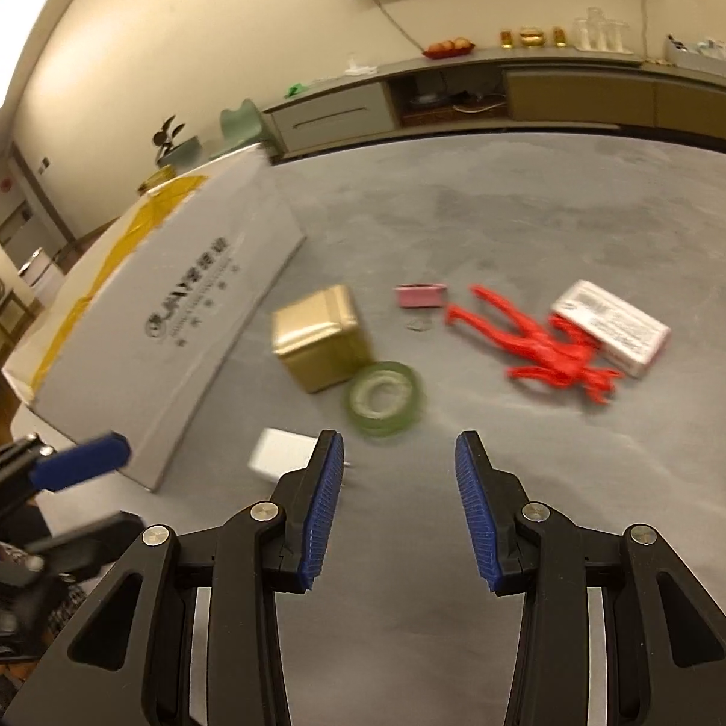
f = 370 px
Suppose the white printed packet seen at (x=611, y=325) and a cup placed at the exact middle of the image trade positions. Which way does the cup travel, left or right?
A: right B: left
A
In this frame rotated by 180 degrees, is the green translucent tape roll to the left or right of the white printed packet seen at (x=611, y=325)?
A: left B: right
B
